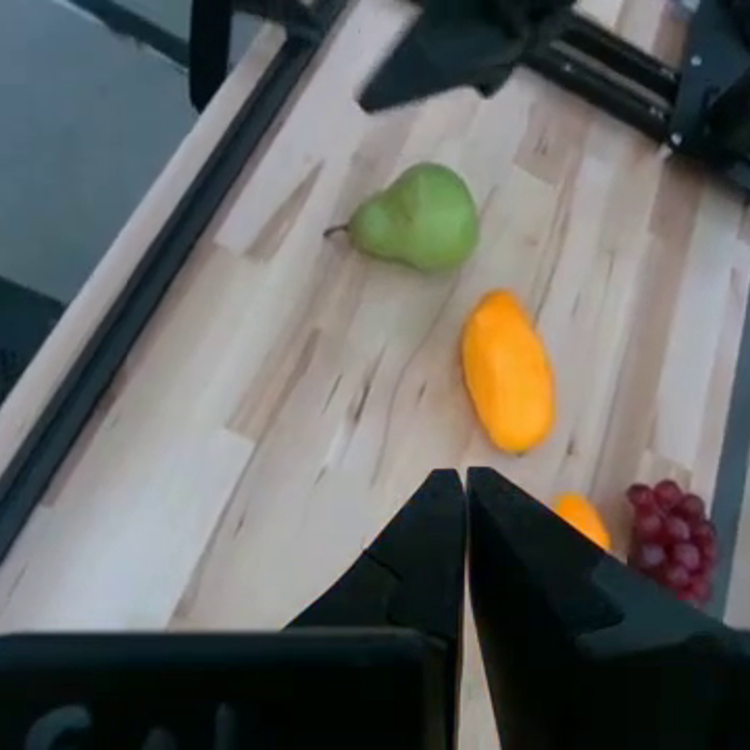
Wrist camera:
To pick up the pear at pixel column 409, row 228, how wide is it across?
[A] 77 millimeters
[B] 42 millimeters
[A]
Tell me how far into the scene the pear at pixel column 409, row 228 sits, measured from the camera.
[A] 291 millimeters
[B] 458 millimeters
[B]
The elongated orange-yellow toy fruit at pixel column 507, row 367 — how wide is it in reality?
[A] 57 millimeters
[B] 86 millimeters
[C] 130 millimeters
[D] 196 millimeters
[A]
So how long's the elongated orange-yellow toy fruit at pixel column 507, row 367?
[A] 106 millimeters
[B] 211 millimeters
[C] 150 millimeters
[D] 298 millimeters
[A]
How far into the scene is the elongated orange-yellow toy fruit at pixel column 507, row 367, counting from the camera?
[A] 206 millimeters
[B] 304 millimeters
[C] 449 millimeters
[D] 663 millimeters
[C]
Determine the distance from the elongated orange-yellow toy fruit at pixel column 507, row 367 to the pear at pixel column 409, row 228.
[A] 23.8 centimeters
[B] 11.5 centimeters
[B]
